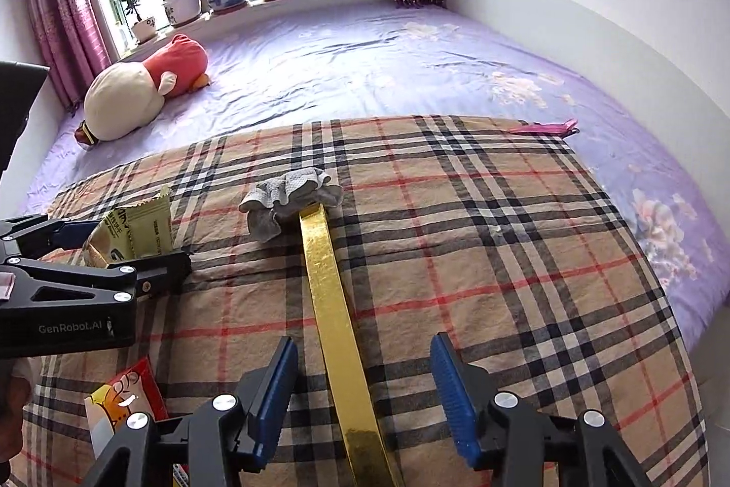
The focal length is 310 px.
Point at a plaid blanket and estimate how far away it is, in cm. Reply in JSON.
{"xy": [520, 259], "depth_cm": 15.1}
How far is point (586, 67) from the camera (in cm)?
74.4
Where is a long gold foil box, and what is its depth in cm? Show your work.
Position in the image: (348, 355)
Opposite edges: (329, 387), (365, 377)
Span in pixels = sqrt((365 - 329)**2 + (387 - 377)**2) = 37 px
Real span ~ 1.4 cm
Depth = focal length * real span / span in pixels = 310 * 1.4 / 37 = 11.7 cm
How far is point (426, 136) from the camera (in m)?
0.225
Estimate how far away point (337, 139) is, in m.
0.227
